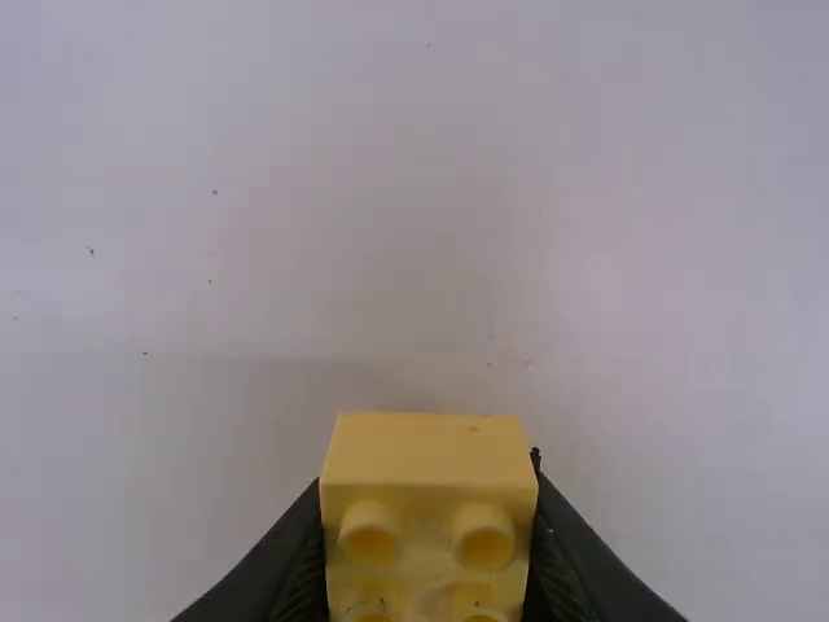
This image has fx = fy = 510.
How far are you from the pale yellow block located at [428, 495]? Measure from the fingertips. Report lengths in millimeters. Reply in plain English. Straight-line range from the fingertips to the pale yellow block located at [428, 495]: 20 mm.
